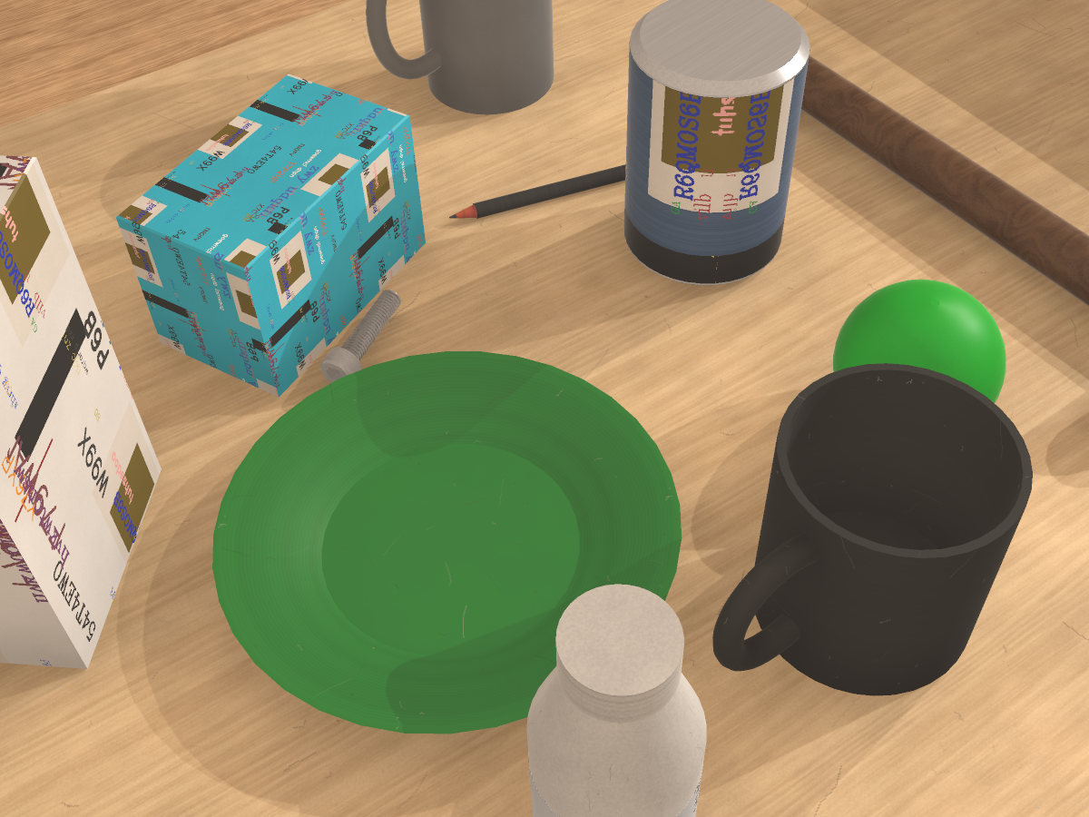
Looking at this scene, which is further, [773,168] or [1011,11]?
[1011,11]

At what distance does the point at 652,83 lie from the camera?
51.5cm

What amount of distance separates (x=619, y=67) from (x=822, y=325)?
21.8 centimetres

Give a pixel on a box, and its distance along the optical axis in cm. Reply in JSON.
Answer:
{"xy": [278, 231], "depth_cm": 50.5}

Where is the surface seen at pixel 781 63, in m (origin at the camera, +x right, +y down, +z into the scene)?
(0.095, -0.138, 0.510)

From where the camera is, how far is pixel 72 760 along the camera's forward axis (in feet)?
1.44

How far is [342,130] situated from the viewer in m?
0.55

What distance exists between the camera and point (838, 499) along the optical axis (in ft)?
1.60

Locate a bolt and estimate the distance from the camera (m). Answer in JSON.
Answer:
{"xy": [360, 339], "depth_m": 0.553}

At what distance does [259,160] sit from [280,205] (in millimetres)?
32

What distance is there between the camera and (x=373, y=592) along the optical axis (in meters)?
0.48

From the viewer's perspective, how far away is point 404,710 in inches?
16.92

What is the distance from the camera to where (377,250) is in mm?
573

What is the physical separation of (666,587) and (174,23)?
1950mm

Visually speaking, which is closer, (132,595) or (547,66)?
(132,595)

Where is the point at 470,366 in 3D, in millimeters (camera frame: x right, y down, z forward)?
(-31, -18, 532)

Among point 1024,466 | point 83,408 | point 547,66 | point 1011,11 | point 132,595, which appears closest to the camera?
point 1024,466

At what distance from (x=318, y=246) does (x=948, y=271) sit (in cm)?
28.6

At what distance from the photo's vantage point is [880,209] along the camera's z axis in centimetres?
61.8
